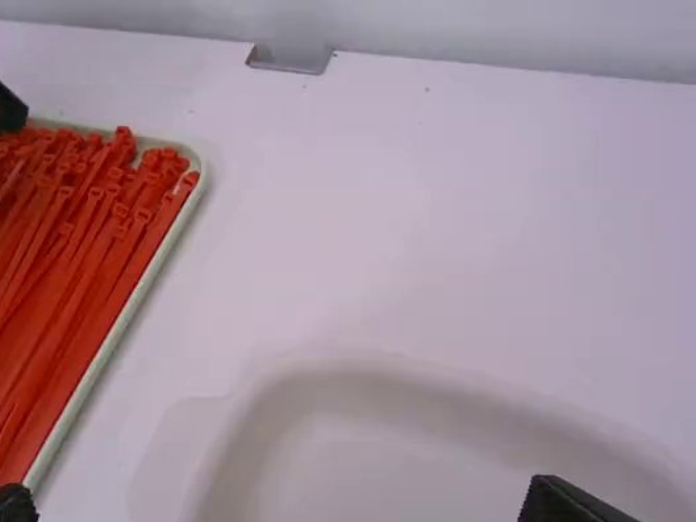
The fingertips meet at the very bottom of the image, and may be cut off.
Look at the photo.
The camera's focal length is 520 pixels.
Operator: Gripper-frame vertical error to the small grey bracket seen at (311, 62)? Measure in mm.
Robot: 80 up
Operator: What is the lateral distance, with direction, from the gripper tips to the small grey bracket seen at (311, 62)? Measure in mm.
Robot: 24 to the right
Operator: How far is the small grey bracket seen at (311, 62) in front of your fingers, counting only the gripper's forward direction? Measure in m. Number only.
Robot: 0.38
